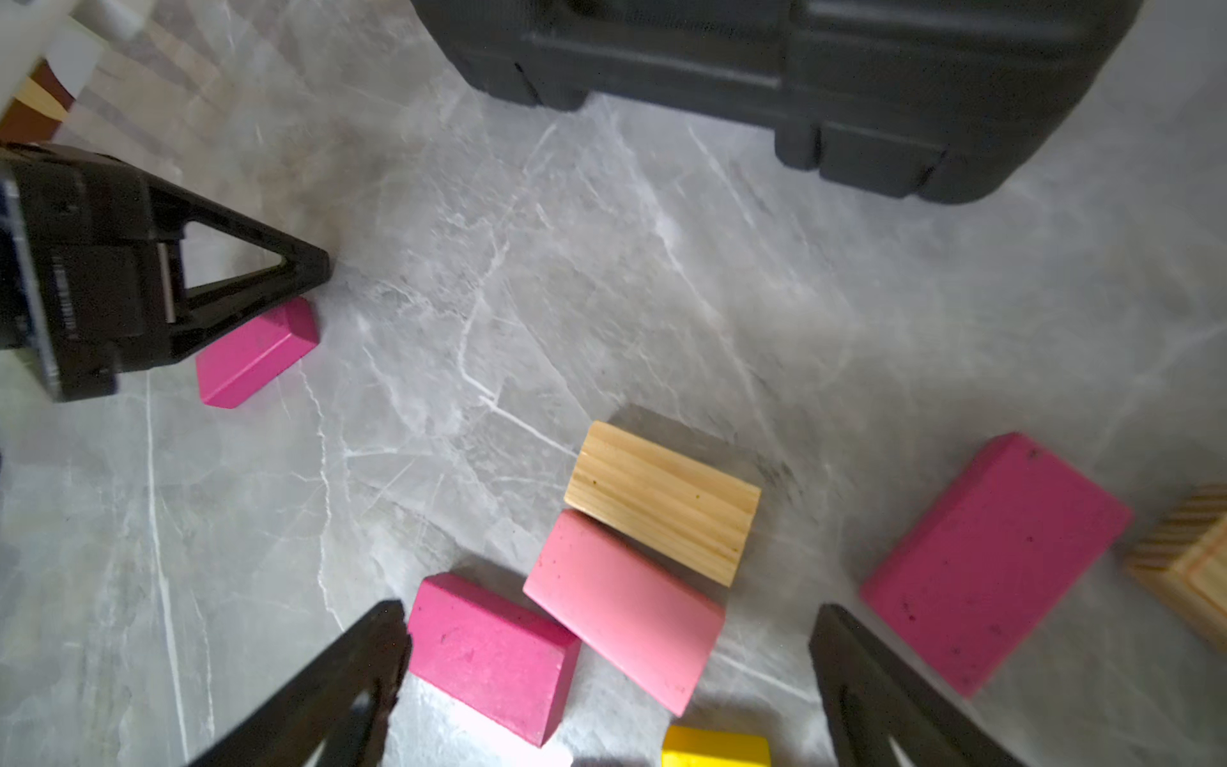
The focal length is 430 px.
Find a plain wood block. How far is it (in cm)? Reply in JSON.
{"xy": [663, 500], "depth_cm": 14.1}
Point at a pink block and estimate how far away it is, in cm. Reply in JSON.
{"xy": [624, 611], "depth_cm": 13.8}
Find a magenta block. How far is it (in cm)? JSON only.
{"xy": [491, 657], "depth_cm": 14.7}
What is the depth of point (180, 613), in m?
0.20
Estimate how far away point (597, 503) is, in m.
0.15
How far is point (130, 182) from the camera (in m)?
0.13
